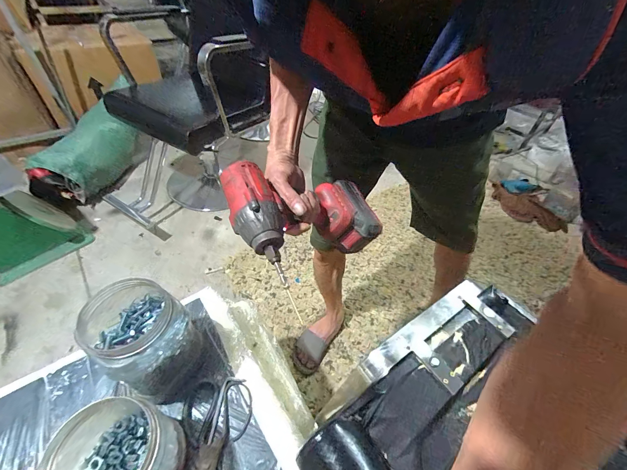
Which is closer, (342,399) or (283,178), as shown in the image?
(283,178)

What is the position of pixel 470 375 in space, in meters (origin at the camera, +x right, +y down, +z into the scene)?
(0.272, 0.244, 0.493)

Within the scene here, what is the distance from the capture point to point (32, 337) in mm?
1022

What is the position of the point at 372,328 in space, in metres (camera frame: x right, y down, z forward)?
(0.222, 0.352, 1.066)

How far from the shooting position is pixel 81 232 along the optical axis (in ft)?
4.233

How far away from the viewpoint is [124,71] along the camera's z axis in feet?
4.042

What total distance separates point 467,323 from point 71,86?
78.24 inches

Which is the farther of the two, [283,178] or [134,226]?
[134,226]

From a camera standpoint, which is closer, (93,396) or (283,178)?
(283,178)

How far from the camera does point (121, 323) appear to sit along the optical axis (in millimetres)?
454

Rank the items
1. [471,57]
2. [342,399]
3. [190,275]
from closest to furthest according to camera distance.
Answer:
[471,57]
[342,399]
[190,275]

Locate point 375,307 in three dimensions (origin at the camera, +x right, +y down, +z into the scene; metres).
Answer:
(0.246, 0.287, 1.127)

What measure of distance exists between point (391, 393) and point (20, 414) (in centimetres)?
58.5

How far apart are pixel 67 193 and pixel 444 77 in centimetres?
160.0

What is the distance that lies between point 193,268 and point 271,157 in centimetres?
95.5

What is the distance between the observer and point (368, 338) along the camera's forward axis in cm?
104.0

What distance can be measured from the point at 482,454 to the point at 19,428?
635 millimetres

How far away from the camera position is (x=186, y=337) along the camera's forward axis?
1.436 feet

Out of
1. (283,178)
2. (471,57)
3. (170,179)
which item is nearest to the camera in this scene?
(471,57)

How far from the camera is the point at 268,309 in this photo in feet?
3.569

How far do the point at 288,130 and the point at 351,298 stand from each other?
2.779 ft

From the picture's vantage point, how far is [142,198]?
50.49 inches

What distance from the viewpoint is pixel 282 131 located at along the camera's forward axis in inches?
17.31
